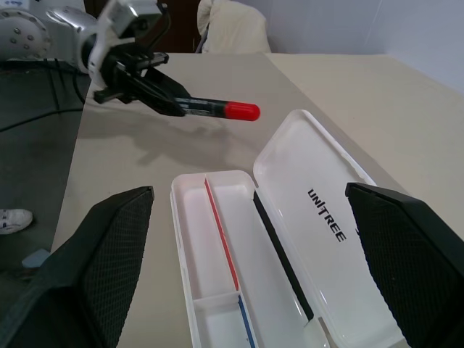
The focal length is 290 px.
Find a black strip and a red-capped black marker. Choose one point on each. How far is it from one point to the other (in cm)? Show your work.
Black strip: pixel (271, 231), depth ≈ 28.0 cm
Red-capped black marker: pixel (233, 110), depth ≈ 28.3 cm
Offset across the image ≈ 12.4 cm
Depth offset = 28.3 - 28.0 = 0.3 cm
Straight-line distance = √(offset across the image² + depth offset²) = √(12.4² + 0.3²) = 12.4 cm
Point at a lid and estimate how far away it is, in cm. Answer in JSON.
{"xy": [303, 170], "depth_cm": 25.7}
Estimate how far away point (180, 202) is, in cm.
30.5
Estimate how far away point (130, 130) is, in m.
0.395
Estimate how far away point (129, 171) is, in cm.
33.0
